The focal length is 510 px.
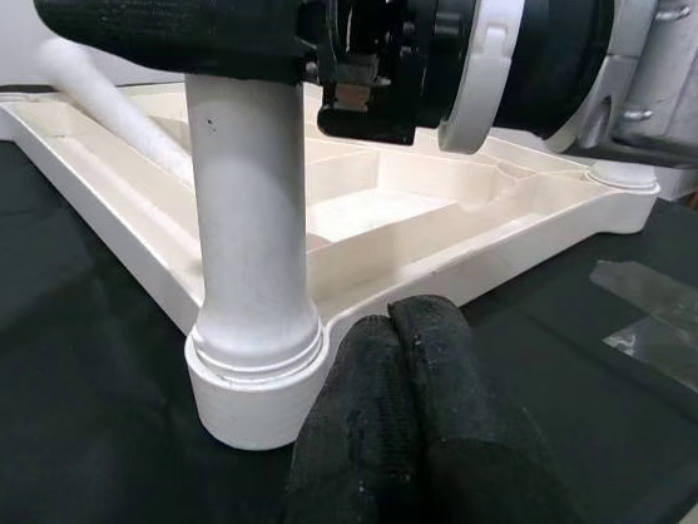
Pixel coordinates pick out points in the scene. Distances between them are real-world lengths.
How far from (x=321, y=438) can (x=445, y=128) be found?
103mm

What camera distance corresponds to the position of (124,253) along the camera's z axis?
1.022ft

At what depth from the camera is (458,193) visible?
0.45 m

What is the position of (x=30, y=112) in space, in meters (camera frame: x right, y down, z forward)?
(-0.306, -0.144, 0.502)

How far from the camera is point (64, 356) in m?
0.25

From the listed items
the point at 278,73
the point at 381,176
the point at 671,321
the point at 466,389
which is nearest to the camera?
the point at 466,389

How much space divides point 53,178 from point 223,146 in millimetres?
328

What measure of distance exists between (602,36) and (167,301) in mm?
226

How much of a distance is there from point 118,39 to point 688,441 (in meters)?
0.27

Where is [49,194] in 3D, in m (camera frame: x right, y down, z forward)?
(-0.239, -0.053, 0.414)

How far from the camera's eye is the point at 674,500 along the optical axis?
0.659 feet

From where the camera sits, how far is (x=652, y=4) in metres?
0.12

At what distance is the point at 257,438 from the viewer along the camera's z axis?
20.5 centimetres

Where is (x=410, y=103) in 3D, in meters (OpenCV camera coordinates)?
(0.016, -0.041, 0.134)

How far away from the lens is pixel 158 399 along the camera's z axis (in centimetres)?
23.1

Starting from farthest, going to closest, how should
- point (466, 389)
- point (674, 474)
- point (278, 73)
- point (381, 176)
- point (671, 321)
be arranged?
point (381, 176), point (671, 321), point (674, 474), point (278, 73), point (466, 389)

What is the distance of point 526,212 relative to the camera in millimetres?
429

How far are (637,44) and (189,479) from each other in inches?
8.03

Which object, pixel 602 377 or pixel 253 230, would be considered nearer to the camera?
pixel 253 230

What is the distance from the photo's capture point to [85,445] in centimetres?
20.8

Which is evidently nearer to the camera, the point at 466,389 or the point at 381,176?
the point at 466,389

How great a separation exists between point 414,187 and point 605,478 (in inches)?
11.92
